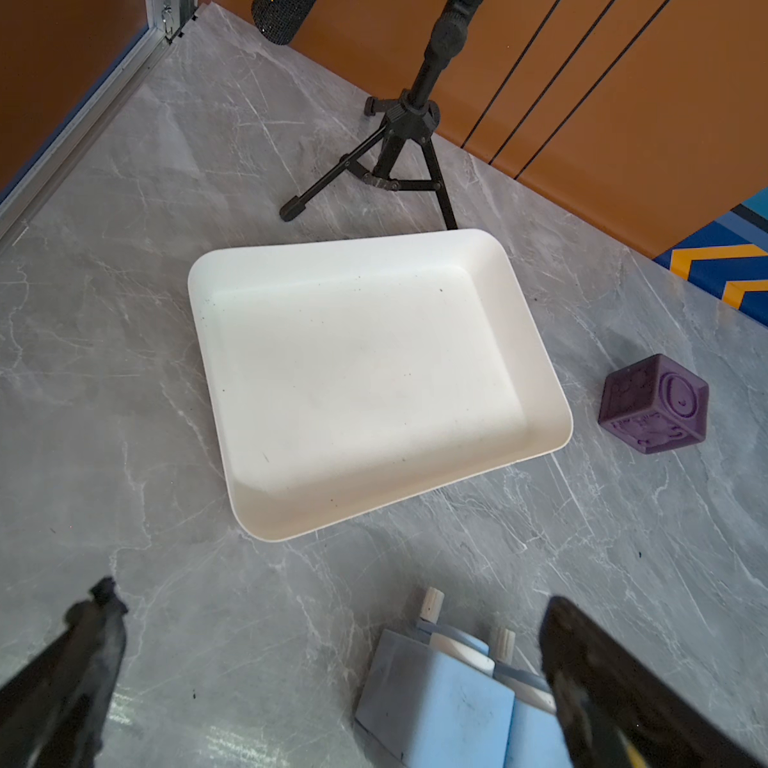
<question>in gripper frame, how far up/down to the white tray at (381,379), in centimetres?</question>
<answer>You'd move 7.1 centimetres down.</answer>
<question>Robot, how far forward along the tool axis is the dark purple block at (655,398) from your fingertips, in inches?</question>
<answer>9.9 inches in the pointing direction.</answer>
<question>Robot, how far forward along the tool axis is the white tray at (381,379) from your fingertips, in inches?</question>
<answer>9.8 inches in the pointing direction.</answer>
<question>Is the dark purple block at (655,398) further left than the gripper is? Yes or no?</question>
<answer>no</answer>
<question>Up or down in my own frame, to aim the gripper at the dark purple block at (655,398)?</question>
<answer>Move down.</answer>
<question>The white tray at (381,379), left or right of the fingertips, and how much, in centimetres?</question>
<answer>Approximately 3.5 centimetres to the right.</answer>
